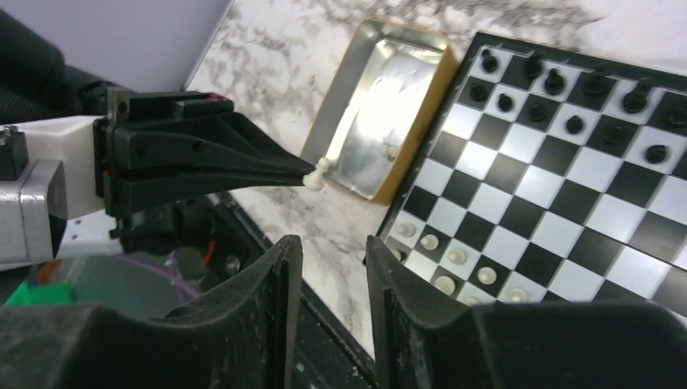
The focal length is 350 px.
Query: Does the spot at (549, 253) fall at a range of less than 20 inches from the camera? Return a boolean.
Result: True
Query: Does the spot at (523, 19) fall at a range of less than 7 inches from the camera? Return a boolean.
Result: False
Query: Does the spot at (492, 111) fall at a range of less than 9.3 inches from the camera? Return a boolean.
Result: False
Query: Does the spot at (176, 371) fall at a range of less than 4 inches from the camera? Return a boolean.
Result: True
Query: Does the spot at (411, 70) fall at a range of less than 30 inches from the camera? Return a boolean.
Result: True
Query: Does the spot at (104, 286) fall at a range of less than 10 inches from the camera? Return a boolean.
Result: False
